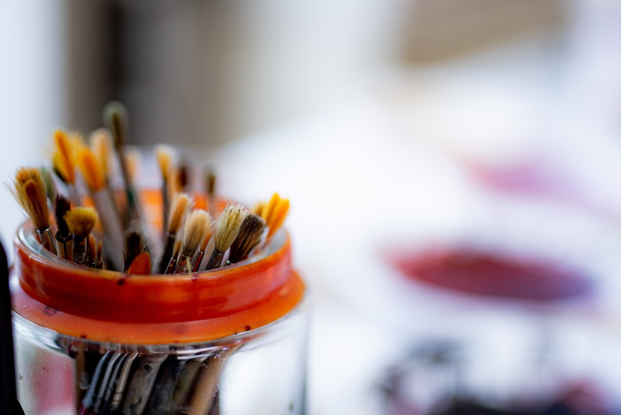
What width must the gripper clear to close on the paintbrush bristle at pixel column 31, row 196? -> 0.3 in
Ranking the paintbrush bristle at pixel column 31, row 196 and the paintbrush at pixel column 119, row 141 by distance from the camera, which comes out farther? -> The paintbrush
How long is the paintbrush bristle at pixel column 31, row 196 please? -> 0.8 in
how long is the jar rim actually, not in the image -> 3.2 in
